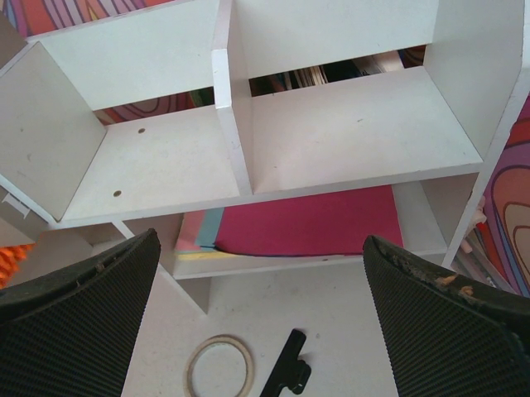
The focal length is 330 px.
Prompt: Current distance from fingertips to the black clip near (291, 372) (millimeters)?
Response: Approximately 318 mm

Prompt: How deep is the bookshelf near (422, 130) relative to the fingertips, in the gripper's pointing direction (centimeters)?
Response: Approximately 14.8 cm

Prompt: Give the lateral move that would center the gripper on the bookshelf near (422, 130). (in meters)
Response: Right 0.138 m

